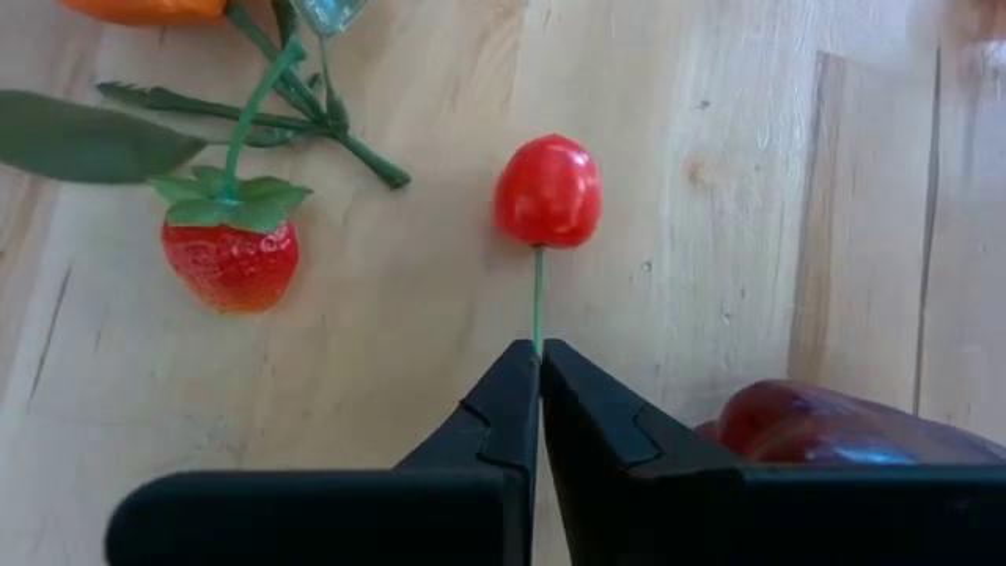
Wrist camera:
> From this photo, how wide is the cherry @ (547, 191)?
2.4 cm
